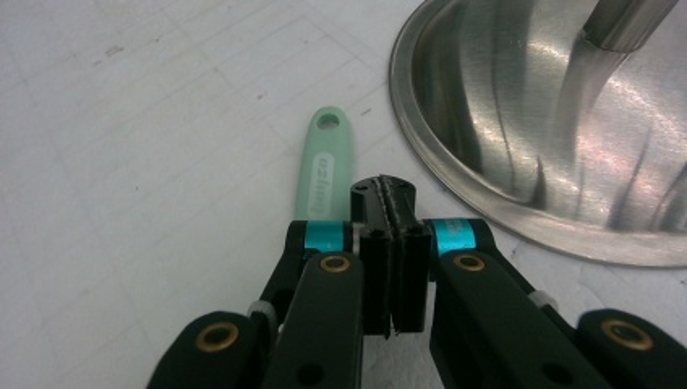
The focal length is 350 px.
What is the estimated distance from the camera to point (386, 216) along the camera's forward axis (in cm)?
7.8

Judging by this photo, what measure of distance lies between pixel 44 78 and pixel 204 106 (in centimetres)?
8.3

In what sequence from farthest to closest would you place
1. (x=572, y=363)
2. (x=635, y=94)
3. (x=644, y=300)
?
(x=635, y=94) → (x=644, y=300) → (x=572, y=363)

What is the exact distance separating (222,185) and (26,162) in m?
0.081

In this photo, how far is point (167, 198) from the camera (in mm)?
121

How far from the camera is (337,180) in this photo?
0.114 m

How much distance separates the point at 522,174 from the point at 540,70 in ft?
0.144

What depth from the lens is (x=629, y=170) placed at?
0.102 meters

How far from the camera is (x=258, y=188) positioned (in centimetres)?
11.9

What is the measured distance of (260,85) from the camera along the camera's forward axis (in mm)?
143

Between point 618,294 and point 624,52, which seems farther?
point 624,52

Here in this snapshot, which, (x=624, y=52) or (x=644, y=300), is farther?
(x=624, y=52)

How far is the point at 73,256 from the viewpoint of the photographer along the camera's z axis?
0.371ft

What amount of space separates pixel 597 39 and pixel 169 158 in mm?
159

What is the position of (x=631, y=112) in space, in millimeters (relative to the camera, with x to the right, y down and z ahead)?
(91, -26, 110)

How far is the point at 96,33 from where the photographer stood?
170 mm

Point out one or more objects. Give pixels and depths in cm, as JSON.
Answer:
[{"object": "mint-green utensil", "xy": [326, 166], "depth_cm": 11.7}]

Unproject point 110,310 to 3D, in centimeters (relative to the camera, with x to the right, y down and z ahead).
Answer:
(-6.9, 3.4, 10.4)
